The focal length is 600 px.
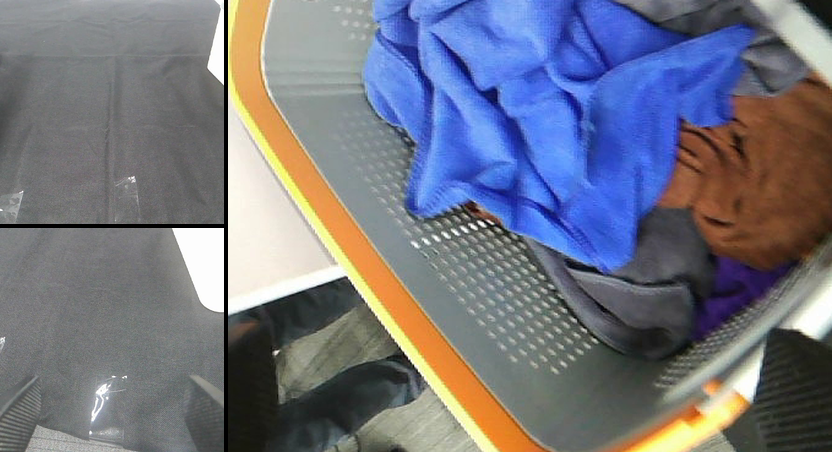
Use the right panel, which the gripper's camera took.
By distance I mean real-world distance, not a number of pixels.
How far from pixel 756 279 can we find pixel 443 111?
23.8 centimetres

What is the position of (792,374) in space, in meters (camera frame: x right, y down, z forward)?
(0.047, 0.027, 0.111)

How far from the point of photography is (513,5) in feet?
1.233

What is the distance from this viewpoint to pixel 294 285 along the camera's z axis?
43.7cm

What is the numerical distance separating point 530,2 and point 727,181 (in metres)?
0.165

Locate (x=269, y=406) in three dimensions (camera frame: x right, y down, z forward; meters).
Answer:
(-0.050, 0.034, 0.117)

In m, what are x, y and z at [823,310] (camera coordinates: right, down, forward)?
(0.105, 0.030, 0.219)

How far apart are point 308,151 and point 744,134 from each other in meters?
0.288

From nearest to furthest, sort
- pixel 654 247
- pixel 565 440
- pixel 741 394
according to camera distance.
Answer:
pixel 741 394
pixel 565 440
pixel 654 247

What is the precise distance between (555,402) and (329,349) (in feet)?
5.959

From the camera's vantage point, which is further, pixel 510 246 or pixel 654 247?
pixel 510 246

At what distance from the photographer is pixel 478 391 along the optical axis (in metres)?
0.352

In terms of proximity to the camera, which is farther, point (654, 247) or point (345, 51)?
point (345, 51)

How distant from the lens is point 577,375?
40.0 centimetres

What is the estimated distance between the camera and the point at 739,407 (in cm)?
25.0

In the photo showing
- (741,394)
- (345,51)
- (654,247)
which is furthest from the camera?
(345,51)

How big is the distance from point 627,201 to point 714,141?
0.068m

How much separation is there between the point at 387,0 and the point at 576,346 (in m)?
0.274

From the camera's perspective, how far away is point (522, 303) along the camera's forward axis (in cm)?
43.0

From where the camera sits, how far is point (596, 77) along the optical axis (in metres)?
0.408

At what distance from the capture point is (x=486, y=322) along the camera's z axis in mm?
396

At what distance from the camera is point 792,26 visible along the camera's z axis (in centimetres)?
21.4

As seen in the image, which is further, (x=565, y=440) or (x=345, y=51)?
(x=345, y=51)
